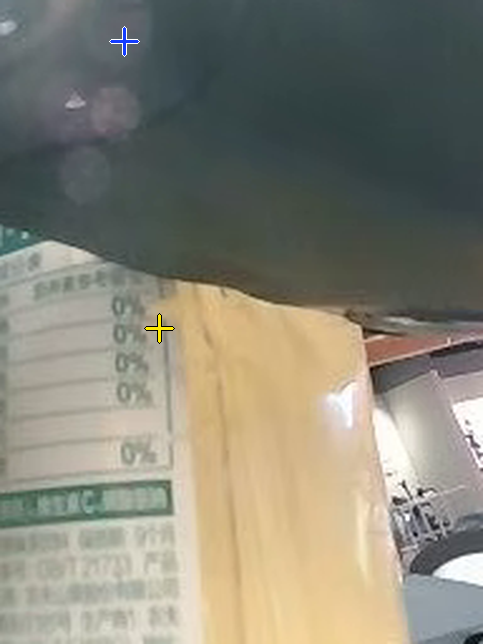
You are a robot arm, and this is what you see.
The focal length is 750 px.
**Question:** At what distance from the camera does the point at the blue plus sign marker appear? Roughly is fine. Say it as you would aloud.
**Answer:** Five centimetres.

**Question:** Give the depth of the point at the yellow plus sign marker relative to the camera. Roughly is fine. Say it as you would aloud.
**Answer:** Seven centimetres.

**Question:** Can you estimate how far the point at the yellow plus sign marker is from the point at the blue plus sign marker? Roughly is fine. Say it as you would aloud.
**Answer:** Three centimetres.

